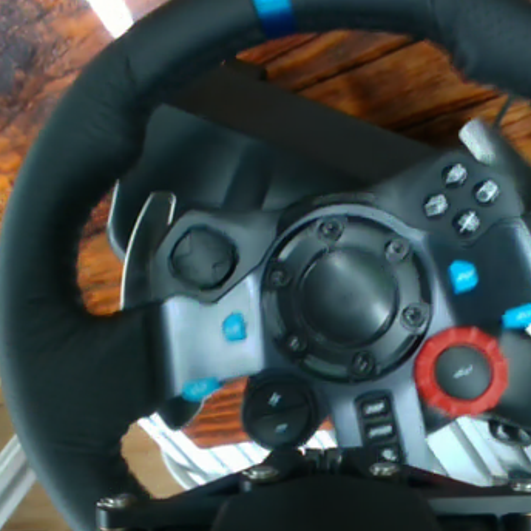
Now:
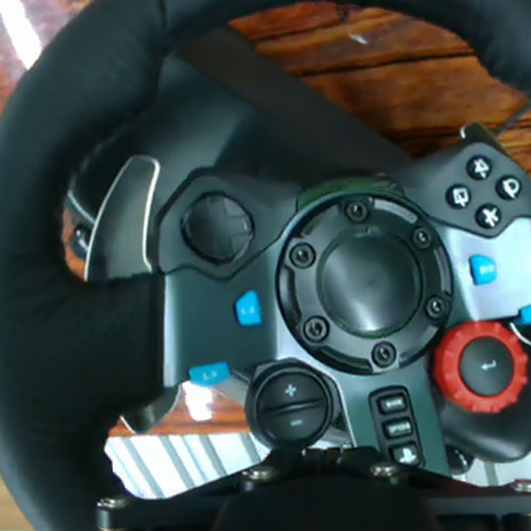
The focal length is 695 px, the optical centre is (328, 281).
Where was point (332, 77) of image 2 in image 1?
[344, 78]
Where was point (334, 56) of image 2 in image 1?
[340, 57]
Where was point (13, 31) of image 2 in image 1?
hidden
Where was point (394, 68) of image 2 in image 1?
[397, 57]
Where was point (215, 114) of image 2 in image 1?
[220, 142]
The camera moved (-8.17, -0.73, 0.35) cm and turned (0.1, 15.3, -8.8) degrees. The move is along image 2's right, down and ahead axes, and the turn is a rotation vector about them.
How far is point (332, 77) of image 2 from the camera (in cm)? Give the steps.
In image 1: (344, 78)
Lens distortion: small
Corrected for the turn = (344, 78) rotated by (-0.1, -15.3, 8.8) degrees = (188, 65)
Disparity in x = 188 − 332 = -144 px
Pixels from centre = 188 − 328 = -140 px
Depth = (focal length × move right − pixels from centre × move ahead) / disparity = (695 × (-8.17) − (-140) × 0.35) / (-144) = (-5678.15 − (-49)) / (-144) = -5629.15 / (-144) = 39.1 cm
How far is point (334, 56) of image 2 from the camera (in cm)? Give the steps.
In image 1: (340, 57)
Lens distortion: small
Corrected for the turn = (340, 57) rotated by (-0.1, -15.3, 8.8) degrees = (187, 43)
Disparity in x = 187 − 334 = -147 px
Pixels from centre = 187 − 328 = -141 px
Depth = (focal length × move right − pixels from centre × move ahead) / disparity = (695 × (-8.17) − (-141) × 0.35) / (-147) = (-5678.15 − (-49.35)) / (-147) = -5628.8 / (-147) = 38.3 cm
